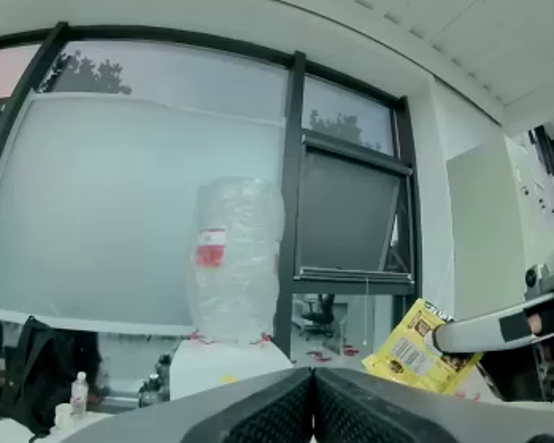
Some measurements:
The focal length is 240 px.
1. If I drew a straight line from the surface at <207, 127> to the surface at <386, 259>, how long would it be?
150.3 centimetres
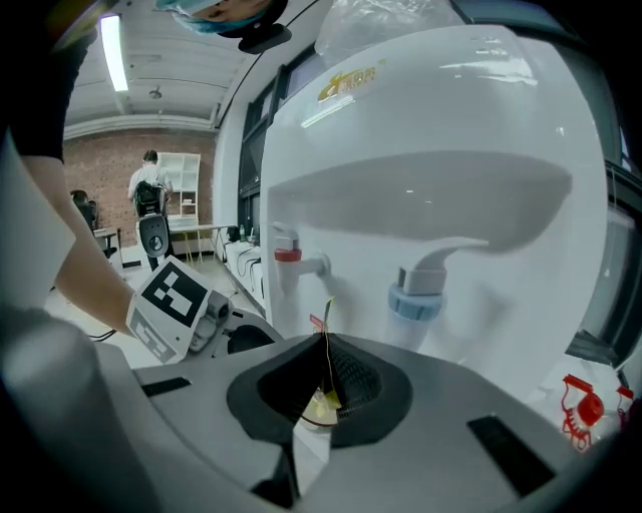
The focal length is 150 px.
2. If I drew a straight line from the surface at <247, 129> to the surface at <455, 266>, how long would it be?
310.9 centimetres
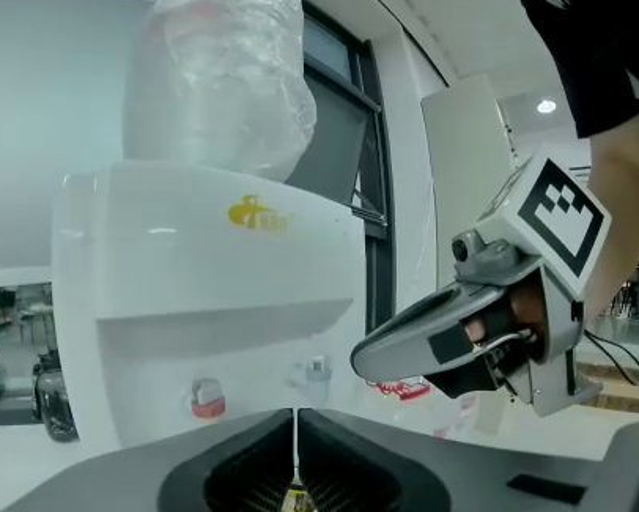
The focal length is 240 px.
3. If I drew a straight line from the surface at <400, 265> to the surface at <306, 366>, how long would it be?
134.1 centimetres
